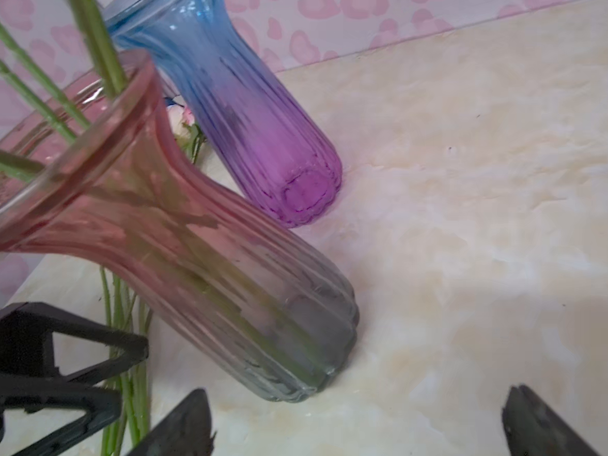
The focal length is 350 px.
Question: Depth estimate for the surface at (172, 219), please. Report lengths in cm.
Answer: 16.3 cm or so.

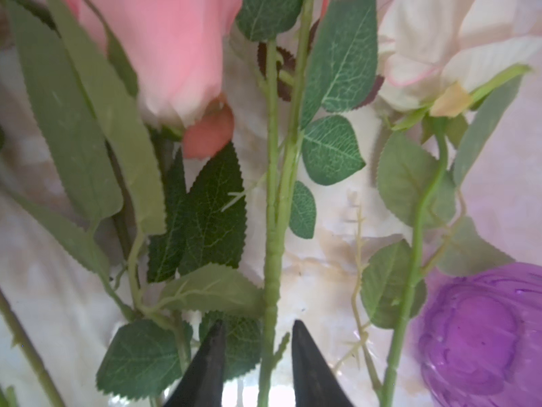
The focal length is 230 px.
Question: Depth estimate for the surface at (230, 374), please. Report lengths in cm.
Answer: 10.1 cm or so.

